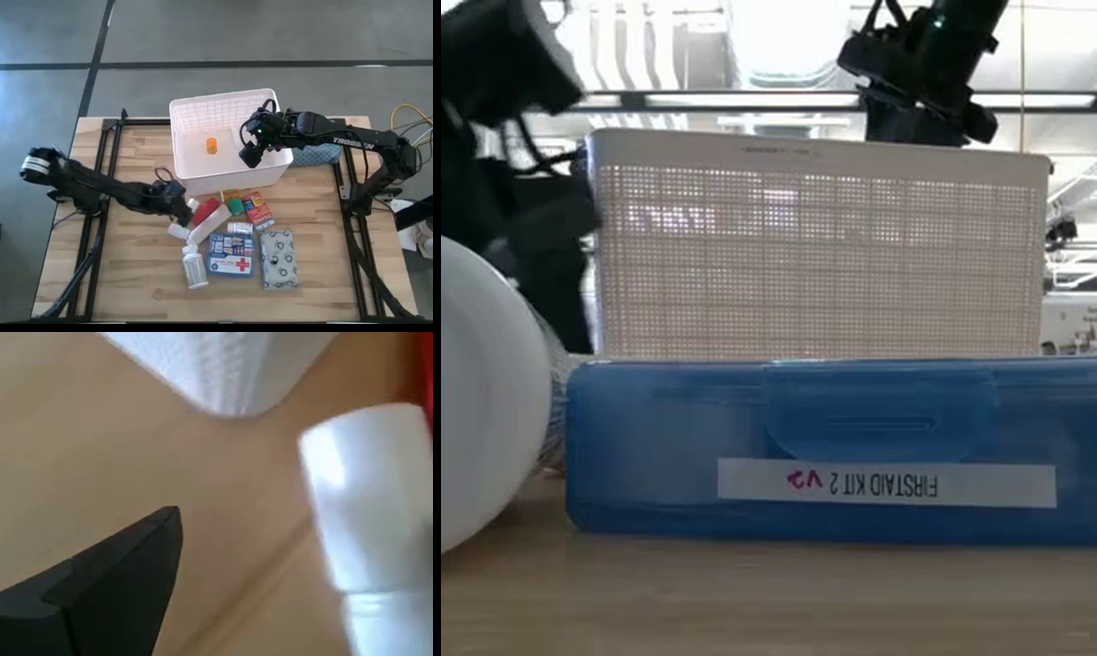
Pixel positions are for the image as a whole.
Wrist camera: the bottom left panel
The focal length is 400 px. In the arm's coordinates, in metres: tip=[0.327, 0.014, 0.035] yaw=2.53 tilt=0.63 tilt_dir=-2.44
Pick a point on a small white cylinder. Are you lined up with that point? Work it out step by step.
Small white cylinder: pixel (384, 526)
Going straight down, the gripper lands at: (287, 533)
Gap right in the image ≈ 0.021 m
Gap up in the image ≈ 0.000 m
Image right, in the arm's axes = (cos(yaw), sin(yaw)) = (cos(2.53), sin(2.53)) = (-0.819, 0.574)
Image up, in the arm's axes = (-sin(yaw), cos(yaw)) = (-0.574, -0.819)
Move = gap right · image right + gap up · image up = 0.021 · (-0.819, 0.574) + 0.000 · (-0.574, -0.819) = (-0.017, 0.012) m
Target = tip + move = (0.327, 0.014) + (-0.017, 0.012) = (0.310, 0.026) m
Length of the move = √((-0.017)² + 0.012²) = 0.021 m
Lined up (within 0.02 m)? 0.021 ≥ 0.02, so no
